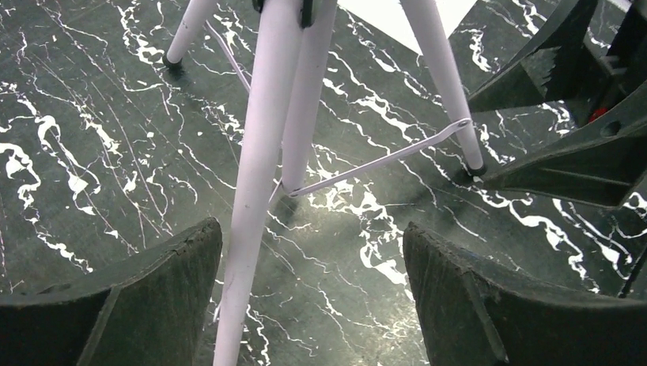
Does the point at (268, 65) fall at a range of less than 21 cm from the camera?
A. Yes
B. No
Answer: A
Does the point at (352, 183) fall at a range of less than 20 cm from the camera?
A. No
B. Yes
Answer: A
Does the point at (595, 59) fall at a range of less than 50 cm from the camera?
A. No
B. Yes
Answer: B
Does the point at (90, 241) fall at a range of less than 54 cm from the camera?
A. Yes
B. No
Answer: A
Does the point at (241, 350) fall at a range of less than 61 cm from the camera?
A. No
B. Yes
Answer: B
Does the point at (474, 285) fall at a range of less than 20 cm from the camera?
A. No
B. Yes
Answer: B
